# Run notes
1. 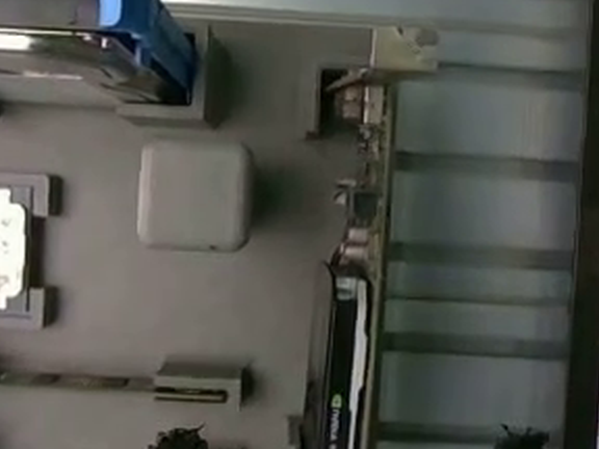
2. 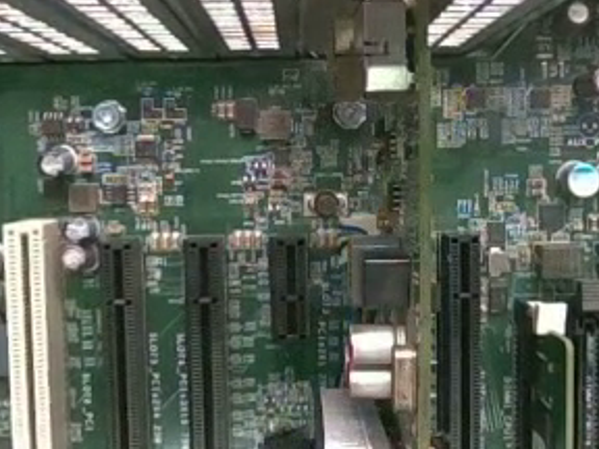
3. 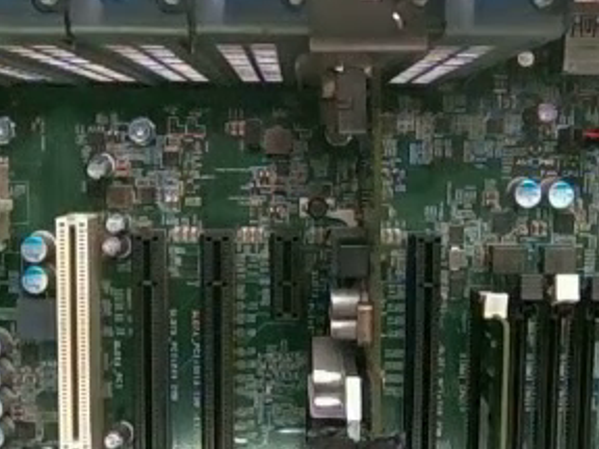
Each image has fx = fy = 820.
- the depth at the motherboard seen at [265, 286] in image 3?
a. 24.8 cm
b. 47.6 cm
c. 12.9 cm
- a.
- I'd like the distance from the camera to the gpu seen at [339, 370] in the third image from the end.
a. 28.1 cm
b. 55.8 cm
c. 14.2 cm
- a.
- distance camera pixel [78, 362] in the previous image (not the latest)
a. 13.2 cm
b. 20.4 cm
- b.
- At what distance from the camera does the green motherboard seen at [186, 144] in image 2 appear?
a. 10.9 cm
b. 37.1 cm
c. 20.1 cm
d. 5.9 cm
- c.
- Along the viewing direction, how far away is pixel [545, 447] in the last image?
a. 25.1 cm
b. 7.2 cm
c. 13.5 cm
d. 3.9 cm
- a.
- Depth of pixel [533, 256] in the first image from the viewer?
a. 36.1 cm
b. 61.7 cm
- a.
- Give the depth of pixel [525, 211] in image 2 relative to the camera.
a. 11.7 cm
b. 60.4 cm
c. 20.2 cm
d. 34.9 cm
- c.
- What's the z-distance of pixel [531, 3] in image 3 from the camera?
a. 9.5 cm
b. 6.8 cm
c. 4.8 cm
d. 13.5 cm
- d.
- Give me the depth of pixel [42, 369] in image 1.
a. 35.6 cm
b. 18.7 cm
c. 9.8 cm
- a.
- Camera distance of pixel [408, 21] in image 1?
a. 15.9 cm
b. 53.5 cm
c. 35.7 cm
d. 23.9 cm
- c.
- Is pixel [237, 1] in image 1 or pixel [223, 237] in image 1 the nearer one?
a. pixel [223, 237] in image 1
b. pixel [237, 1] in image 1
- a.
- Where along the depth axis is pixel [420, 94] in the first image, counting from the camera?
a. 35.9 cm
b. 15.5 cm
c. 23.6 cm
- a.
